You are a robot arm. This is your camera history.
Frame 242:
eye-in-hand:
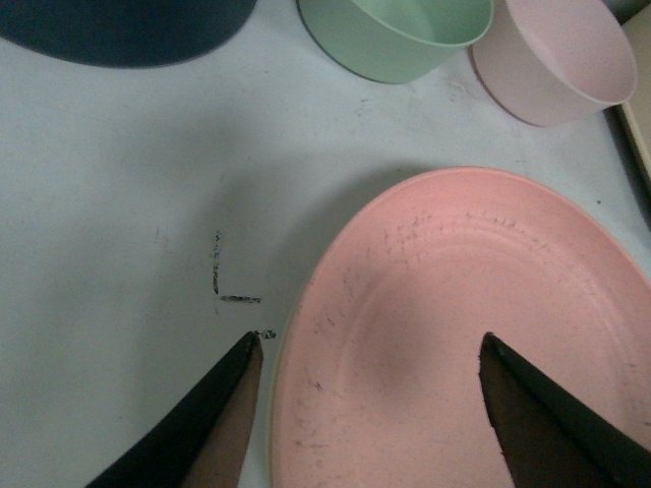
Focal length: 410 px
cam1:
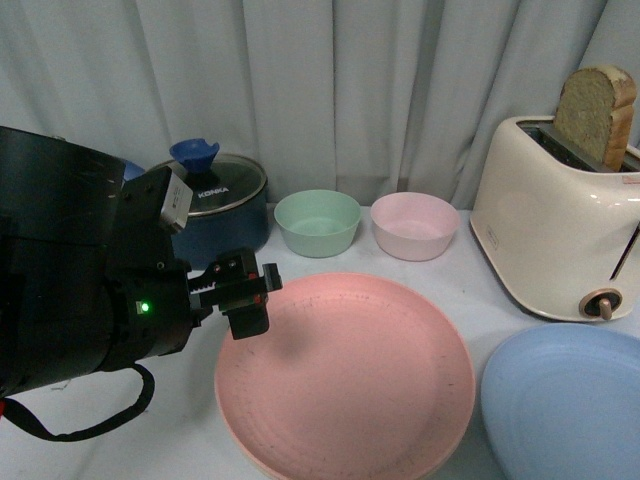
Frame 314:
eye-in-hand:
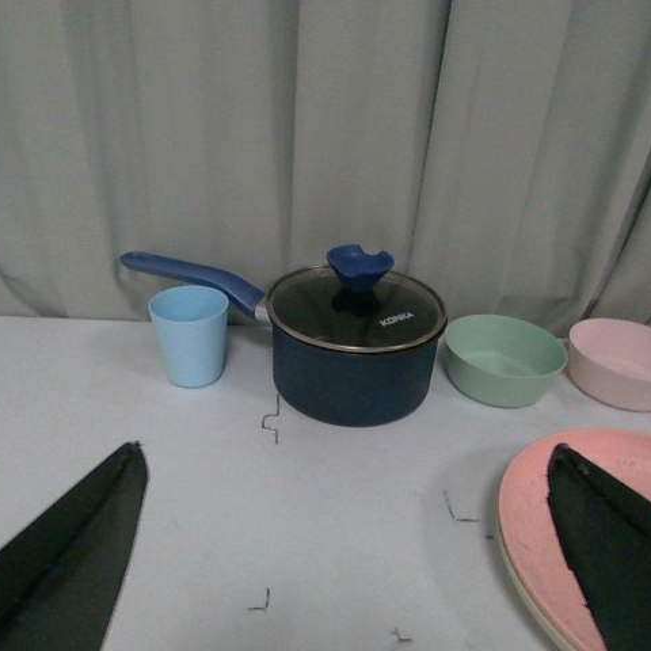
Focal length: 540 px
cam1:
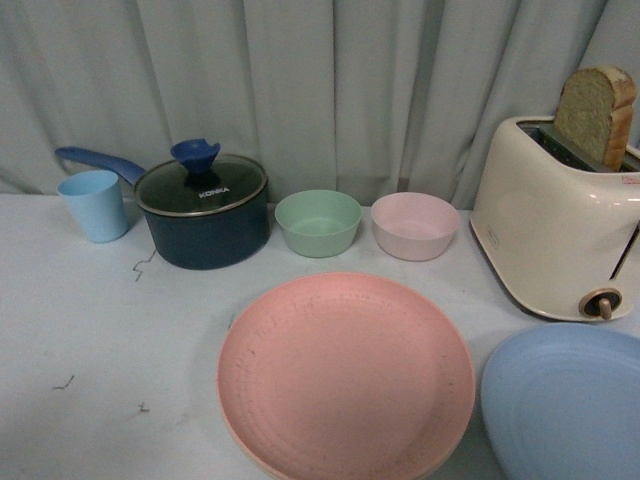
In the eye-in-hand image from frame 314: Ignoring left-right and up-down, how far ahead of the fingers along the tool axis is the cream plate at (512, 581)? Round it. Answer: 16cm
